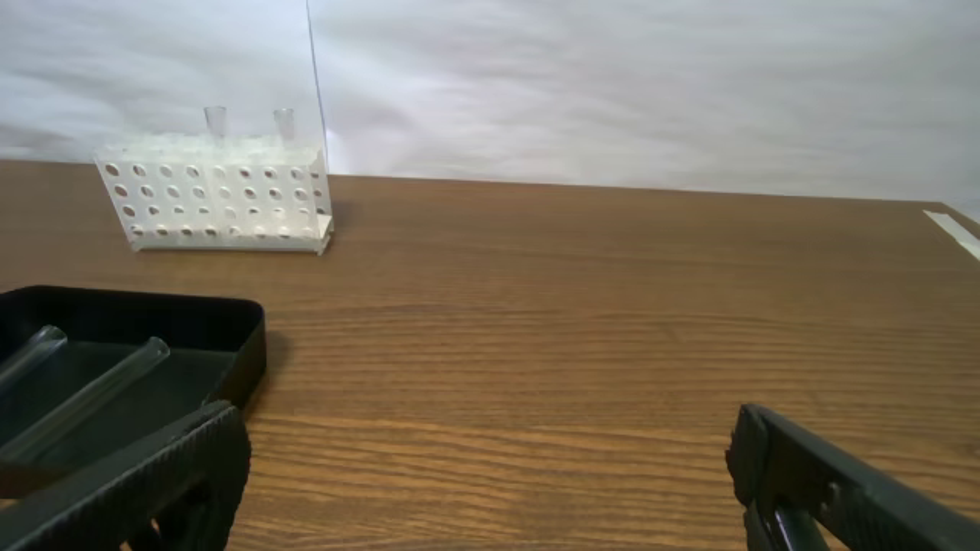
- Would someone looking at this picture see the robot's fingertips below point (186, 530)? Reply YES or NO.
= NO.
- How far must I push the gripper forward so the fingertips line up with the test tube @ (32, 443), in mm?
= 129
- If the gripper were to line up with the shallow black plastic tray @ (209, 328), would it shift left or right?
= left
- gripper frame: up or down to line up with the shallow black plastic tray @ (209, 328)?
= down
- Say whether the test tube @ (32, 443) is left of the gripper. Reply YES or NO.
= YES.
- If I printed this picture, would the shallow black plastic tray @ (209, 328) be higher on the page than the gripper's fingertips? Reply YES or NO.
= YES.
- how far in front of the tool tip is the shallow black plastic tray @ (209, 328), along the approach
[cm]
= 20.7
